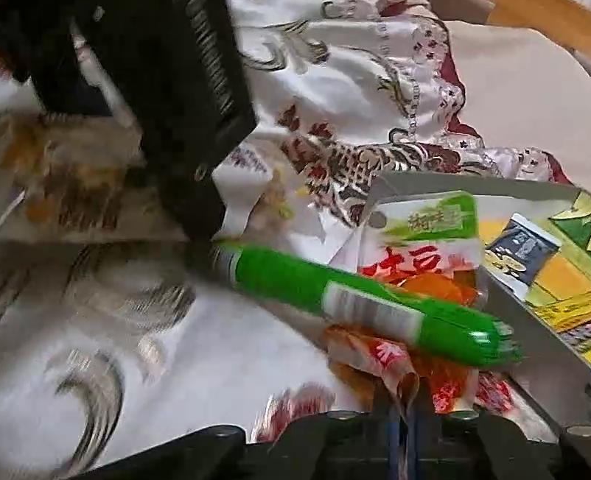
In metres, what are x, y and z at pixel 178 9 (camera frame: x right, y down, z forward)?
(-0.025, -0.046, 0.104)

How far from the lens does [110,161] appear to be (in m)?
0.179

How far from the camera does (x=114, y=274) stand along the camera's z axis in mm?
205

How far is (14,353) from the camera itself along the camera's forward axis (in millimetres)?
164

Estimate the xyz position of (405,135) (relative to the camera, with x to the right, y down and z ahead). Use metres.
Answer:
(0.095, -0.092, 0.472)

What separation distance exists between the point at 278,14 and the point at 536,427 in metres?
0.434

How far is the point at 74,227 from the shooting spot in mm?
180

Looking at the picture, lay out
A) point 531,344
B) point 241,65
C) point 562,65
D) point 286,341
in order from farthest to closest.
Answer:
point 562,65 → point 531,344 → point 286,341 → point 241,65

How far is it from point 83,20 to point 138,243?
119mm

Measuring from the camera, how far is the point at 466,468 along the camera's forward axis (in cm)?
8.7

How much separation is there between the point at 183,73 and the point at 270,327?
0.113m

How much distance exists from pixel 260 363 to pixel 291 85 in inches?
9.14

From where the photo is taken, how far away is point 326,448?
8.9 cm

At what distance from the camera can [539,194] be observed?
1.367 ft

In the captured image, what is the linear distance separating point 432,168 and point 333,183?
10.5cm

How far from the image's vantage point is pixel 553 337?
0.697ft

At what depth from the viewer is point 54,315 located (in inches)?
7.16

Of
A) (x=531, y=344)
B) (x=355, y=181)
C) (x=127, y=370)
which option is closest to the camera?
(x=127, y=370)

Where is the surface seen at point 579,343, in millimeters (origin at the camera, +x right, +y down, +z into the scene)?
(136, 50, 237)

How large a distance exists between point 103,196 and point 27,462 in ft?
0.293

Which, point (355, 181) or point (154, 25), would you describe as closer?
point (154, 25)

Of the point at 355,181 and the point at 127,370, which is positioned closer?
the point at 127,370

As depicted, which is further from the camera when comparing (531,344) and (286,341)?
(531,344)
